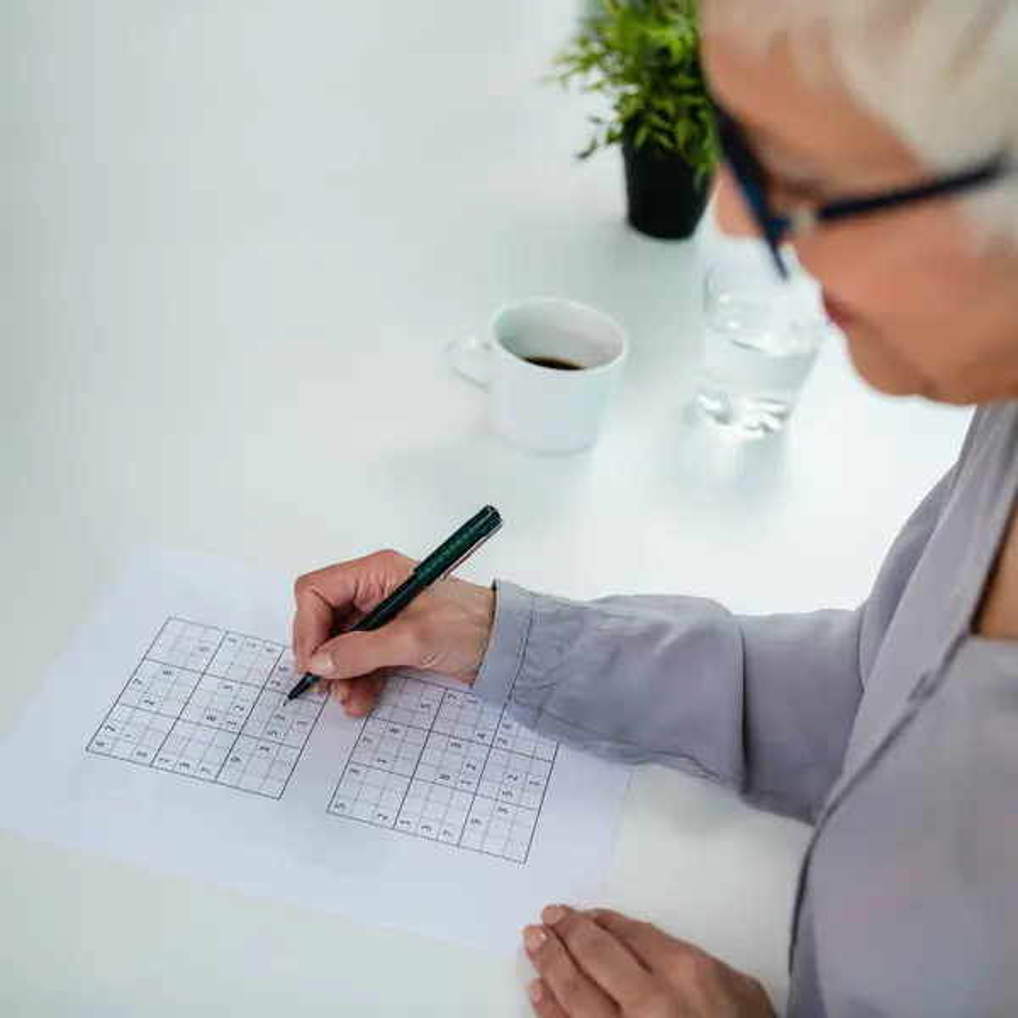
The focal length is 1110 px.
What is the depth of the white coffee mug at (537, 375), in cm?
95.8
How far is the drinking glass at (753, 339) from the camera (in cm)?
103.1
